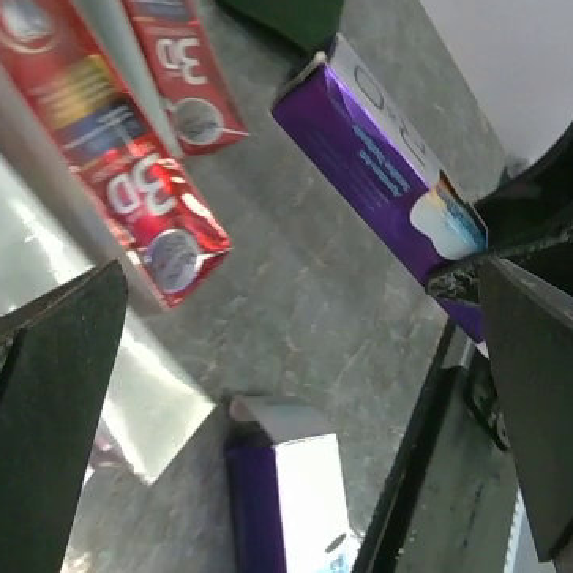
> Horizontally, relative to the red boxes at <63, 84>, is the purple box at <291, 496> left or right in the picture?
right
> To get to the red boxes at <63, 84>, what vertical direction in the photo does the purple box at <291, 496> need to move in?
up
